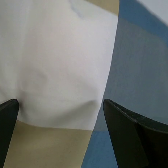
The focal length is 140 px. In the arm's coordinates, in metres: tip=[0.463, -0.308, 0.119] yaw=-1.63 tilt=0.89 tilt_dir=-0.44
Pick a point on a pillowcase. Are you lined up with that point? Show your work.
Pillowcase: pixel (58, 51)
Where the gripper would land if it went straight down: (59, 101)
Offset right in the image ≈ -0.003 m
Offset up in the image ≈ 0.052 m
Image right, in the arm's axes = (cos(yaw), sin(yaw)) = (cos(-1.63), sin(-1.63)) = (-0.059, -0.998)
Image up, in the arm's axes = (-sin(yaw), cos(yaw)) = (0.998, -0.059)
Move = offset right × image right + offset up × image up = -0.003 × (-0.059, -0.998) + 0.052 × (0.998, -0.059) = (0.052, 0.000) m
Target = tip + move = (0.463, -0.308) + (0.052, 0.000) = (0.515, -0.308) m
Length of the move = √(0.052² + 0.000²) = 0.052 m
Lined up (within 0.02 m)? 0.052 ≥ 0.02, so no
